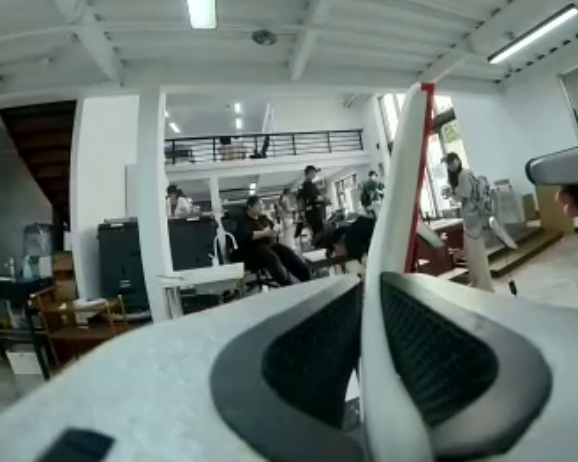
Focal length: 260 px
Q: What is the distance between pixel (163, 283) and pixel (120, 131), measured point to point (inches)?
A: 84.1
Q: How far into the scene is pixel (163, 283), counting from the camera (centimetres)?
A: 236.3
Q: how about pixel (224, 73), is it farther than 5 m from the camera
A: no
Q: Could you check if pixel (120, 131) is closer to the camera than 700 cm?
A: yes
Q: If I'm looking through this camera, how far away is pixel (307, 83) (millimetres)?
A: 2702
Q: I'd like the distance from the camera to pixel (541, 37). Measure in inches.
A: 70.8
